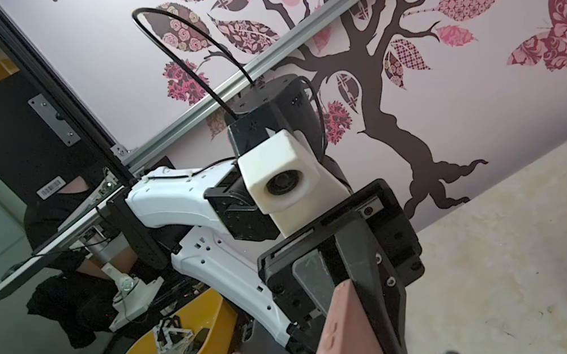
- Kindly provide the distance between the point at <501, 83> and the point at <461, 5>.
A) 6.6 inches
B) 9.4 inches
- A
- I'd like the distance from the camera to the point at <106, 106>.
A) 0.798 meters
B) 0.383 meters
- A
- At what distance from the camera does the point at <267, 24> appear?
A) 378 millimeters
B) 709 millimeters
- B
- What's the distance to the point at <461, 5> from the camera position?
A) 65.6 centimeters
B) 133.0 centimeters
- A
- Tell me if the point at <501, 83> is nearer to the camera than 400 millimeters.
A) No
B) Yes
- A
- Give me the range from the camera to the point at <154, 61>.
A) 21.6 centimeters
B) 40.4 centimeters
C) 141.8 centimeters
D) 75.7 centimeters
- D
